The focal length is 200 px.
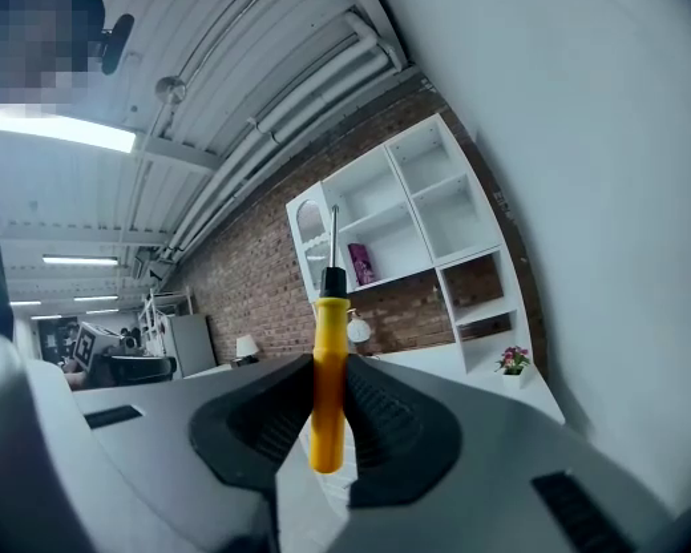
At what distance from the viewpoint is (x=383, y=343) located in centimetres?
129.9

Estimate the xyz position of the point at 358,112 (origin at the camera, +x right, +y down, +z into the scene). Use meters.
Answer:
(0.111, -1.257, 1.252)

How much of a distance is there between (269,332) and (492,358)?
1.803 meters

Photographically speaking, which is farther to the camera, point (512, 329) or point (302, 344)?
point (302, 344)

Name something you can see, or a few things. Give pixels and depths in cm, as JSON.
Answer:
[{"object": "screwdriver", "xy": [327, 368], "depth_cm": 10.4}]

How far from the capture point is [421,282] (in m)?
1.152

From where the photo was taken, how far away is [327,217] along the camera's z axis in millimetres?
1055

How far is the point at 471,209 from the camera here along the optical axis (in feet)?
2.964

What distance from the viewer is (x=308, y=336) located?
5.340ft

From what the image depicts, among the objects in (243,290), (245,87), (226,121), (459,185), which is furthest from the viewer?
(243,290)

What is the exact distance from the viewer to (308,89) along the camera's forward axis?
3.087 ft

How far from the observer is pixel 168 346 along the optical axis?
2.115 m

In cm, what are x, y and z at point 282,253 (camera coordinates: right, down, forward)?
(-56.0, -20.3, 171.2)

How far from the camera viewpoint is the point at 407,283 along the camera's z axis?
3.924 feet

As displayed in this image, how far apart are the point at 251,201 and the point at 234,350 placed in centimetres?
181.6

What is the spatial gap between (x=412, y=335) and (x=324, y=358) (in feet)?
3.995

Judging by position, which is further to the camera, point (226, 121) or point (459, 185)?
point (226, 121)

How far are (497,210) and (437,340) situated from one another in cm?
81.0
